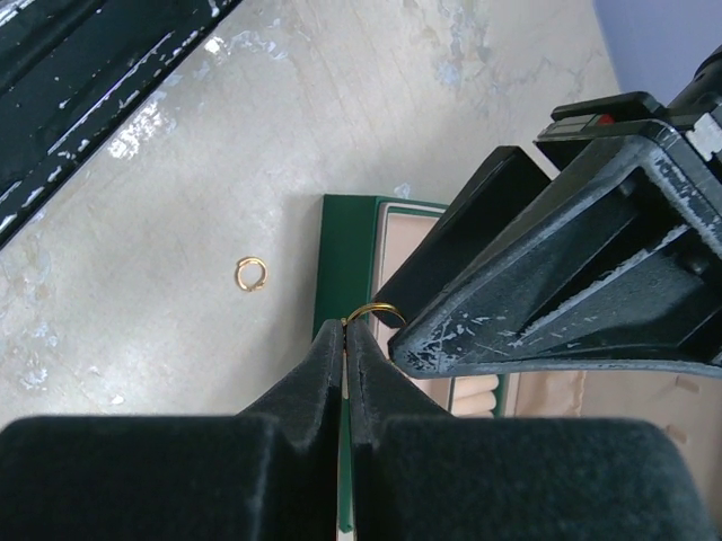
Q: With point (8, 306) as zero, what's the depth of point (530, 397)?
A: My estimate is 190 mm.
Q: Which is at less depth: point (398, 154) or point (223, 86)?
A: Should be point (223, 86).
Q: Distance between point (709, 499) and point (650, 380) please
A: About 91 mm.
